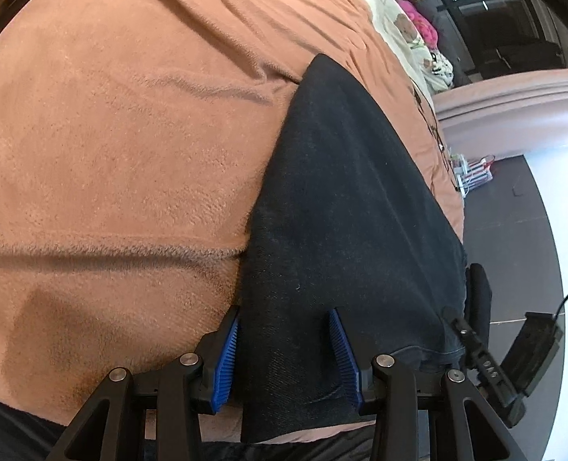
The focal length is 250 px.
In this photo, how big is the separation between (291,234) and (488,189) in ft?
7.294

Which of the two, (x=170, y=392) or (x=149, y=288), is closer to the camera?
(x=170, y=392)

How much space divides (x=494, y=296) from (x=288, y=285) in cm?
181.0

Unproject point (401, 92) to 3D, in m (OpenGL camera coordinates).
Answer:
(0.297, 0.359, -0.508)

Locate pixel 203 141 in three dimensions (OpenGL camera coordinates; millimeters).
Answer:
(-42, 48, -121)

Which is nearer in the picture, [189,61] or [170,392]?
[170,392]

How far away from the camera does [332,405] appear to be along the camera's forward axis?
109 millimetres

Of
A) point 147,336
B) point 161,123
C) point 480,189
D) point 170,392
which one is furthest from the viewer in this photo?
point 480,189

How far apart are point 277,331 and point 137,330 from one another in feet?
0.203

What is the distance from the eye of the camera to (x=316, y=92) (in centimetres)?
18.5

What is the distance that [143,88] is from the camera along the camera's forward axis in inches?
3.90

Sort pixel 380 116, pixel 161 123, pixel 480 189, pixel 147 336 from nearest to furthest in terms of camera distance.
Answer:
pixel 147 336
pixel 161 123
pixel 380 116
pixel 480 189

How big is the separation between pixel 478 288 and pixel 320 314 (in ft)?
2.238

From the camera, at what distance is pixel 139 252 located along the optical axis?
0.276 feet

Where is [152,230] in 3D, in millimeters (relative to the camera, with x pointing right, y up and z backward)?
(-55, 1, -93)

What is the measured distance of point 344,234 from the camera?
161 mm

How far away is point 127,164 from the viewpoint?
90 mm

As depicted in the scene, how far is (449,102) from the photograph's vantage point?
126.0 centimetres

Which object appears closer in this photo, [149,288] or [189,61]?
[149,288]

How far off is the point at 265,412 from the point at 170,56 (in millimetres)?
202

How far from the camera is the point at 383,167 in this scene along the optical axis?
0.226 meters

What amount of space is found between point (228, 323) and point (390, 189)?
202mm

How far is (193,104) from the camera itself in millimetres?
120
